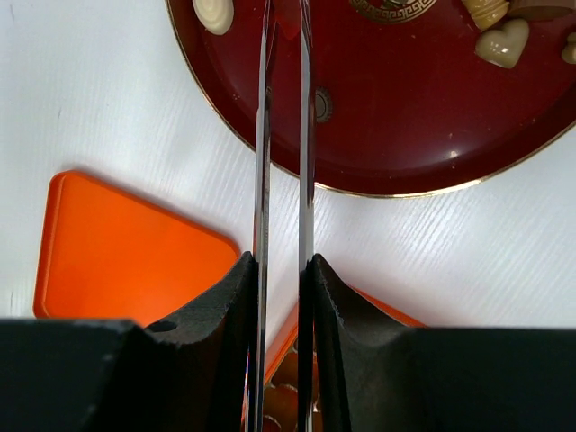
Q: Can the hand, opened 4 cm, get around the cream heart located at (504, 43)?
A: Yes
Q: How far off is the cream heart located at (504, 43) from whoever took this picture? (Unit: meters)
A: 0.22
